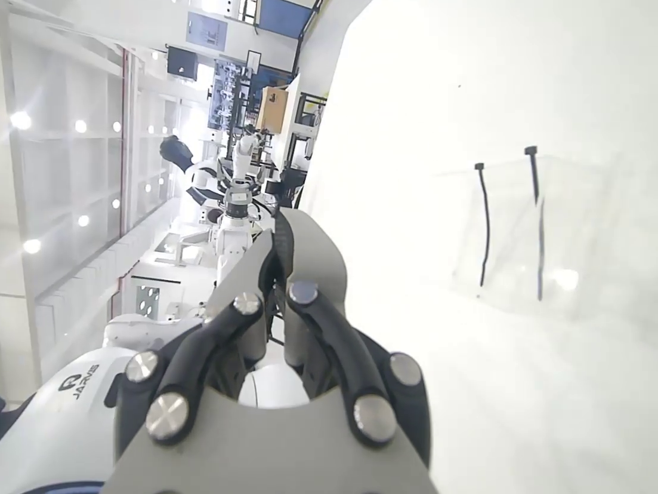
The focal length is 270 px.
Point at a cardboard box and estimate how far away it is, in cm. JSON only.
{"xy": [274, 98], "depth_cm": 191.0}
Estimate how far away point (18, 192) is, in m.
2.843
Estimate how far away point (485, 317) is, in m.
0.203
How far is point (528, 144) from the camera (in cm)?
19.0
